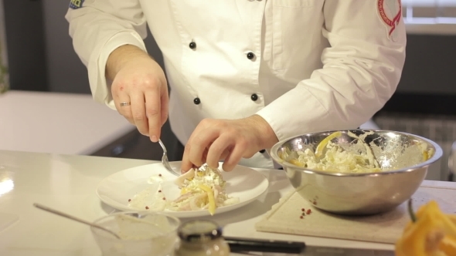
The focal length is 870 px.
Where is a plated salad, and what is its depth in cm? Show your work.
Pixel: (189, 193)
Edge pixels: (128, 200), (238, 197)
Size in the image = √((238 - 128)² + (200 - 197)²) = 110 px
Real size ≈ 18.2 cm
Depth = focal length · real size / size in the image = 870 · 18.2 / 110 = 143.9 cm
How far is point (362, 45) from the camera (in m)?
1.653
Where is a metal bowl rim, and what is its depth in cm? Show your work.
Pixel: (377, 173)
Edge pixels: (270, 155), (442, 153)
Size in the image = √((442 - 270)² + (155 - 153)²) = 172 px
Real size ≈ 26.8 cm
Depth = focal length · real size / size in the image = 870 · 26.8 / 172 = 135.6 cm
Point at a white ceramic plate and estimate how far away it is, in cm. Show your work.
Pixel: (158, 173)
Edge pixels: (97, 186), (267, 186)
Size in the image = 267 - 97 = 170 px
Real size ≈ 30.0 cm
Depth = focal length · real size / size in the image = 870 · 30.0 / 170 = 153.5 cm
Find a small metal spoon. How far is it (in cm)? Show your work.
Pixel: (74, 218)
Edge pixels: (33, 203), (120, 238)
Size in the image = √((120 - 33)² + (238 - 203)²) = 94 px
Real size ≈ 13.4 cm
Depth = focal length · real size / size in the image = 870 · 13.4 / 94 = 124.0 cm
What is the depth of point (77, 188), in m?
1.565
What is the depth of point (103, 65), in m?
1.761
